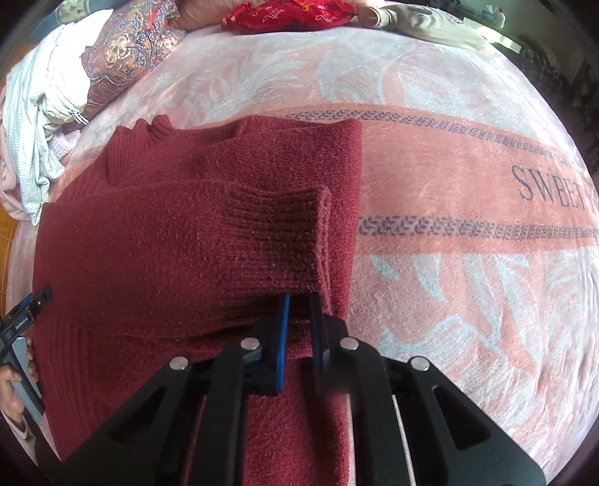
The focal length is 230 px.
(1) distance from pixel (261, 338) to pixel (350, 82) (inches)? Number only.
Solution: 10.1
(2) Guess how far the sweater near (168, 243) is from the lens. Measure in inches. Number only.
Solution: 5.1
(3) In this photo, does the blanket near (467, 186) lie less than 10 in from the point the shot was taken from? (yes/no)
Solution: Yes
